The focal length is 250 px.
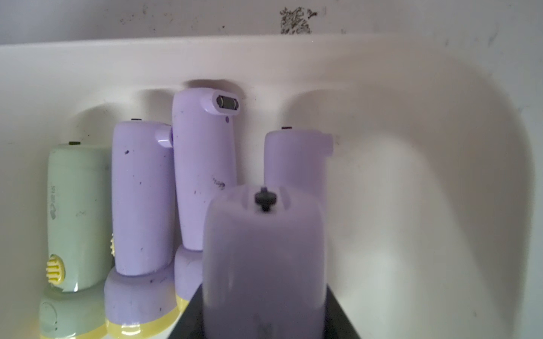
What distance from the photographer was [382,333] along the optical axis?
0.181 m

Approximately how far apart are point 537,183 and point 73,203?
0.280m

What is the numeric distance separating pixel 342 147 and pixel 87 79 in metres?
0.166

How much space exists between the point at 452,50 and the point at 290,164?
0.390 ft

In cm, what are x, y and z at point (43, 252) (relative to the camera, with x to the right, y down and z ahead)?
(-15.3, 5.1, 16.8)

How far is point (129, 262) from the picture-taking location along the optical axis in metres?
0.153

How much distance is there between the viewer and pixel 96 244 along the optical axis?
16.4 cm

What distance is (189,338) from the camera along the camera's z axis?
0.071 metres

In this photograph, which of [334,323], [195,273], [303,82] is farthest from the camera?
[303,82]

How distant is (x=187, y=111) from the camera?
136mm

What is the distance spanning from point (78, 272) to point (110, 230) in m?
0.028

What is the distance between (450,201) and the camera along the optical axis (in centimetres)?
16.3

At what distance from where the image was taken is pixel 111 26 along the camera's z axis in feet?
0.572

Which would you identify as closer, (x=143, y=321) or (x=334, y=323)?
(x=334, y=323)

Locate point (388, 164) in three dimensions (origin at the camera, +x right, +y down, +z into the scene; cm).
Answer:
(7.4, -0.4, 16.5)

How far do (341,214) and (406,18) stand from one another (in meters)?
0.121

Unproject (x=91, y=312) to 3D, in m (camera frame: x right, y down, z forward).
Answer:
(-0.115, 0.084, 0.163)

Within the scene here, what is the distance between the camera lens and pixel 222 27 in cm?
16.5

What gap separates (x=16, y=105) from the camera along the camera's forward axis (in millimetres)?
140

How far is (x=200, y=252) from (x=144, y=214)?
0.040 metres

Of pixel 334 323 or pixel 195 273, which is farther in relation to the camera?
pixel 195 273

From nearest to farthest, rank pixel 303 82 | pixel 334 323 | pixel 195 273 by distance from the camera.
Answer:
pixel 334 323
pixel 195 273
pixel 303 82

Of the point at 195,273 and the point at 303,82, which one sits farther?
the point at 303,82
